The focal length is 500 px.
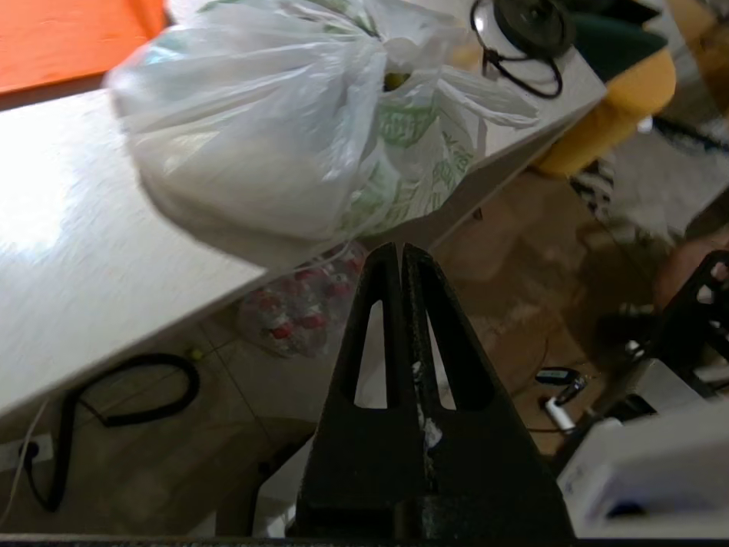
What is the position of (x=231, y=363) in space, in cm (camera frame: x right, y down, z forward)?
(-33.5, 22.5, 124.2)

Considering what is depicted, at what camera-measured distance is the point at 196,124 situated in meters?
0.431

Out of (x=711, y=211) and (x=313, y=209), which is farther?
(x=711, y=211)

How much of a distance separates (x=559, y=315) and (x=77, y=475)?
1414 millimetres

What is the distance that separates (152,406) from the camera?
1.143 m

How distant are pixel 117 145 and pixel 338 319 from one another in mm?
900

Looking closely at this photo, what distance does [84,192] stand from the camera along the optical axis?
465 mm

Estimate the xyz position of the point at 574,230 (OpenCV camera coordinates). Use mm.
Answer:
(744, -155, 1797)

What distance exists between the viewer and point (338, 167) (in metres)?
0.421

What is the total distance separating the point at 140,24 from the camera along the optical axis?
556 millimetres

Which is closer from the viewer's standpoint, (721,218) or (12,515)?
(12,515)

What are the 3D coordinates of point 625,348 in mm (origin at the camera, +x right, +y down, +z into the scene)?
(834, 240, 1616)

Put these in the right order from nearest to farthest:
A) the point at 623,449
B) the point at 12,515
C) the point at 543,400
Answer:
the point at 623,449 → the point at 12,515 → the point at 543,400

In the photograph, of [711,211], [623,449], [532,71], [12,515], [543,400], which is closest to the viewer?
[623,449]

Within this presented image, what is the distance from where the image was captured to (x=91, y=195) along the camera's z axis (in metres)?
0.465

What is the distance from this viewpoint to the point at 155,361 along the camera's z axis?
3.872 feet

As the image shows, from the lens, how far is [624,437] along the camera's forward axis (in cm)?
38.6

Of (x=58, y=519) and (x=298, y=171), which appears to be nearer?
(x=298, y=171)

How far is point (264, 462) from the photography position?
3.875 feet

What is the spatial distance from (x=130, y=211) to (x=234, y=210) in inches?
4.37

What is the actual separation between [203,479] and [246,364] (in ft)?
0.917

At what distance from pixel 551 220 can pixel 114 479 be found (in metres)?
1.535

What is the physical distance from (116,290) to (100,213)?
0.079 m
